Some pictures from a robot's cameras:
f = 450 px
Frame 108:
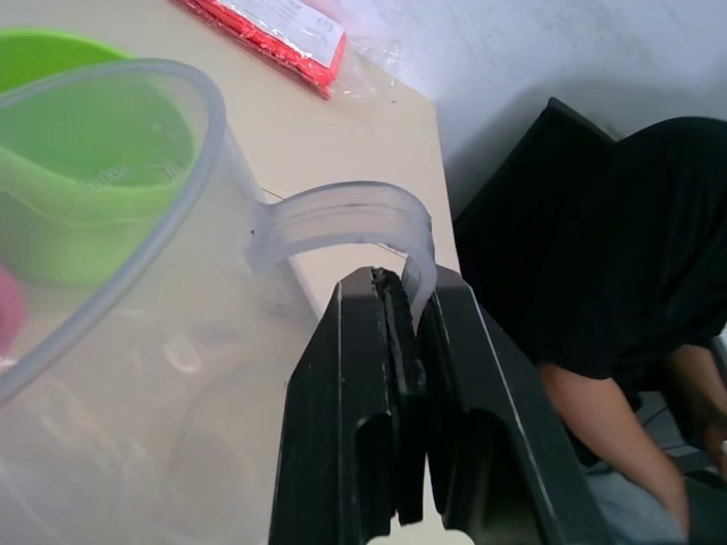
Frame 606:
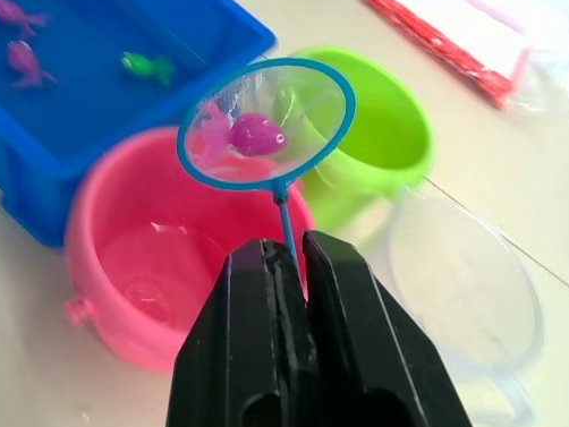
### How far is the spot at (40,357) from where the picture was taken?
Approximately 0.208 m.

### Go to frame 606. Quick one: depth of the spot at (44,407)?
Approximately 0.200 m.

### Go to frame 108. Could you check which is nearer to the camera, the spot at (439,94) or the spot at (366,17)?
The spot at (366,17).

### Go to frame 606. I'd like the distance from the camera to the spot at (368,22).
Approximately 0.522 m.

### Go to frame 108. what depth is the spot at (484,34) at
Approximately 0.660 m.

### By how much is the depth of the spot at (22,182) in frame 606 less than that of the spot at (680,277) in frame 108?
0.376 m.

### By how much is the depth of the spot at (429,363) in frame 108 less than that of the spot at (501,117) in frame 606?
0.462 m.

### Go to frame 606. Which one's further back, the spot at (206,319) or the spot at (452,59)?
The spot at (452,59).

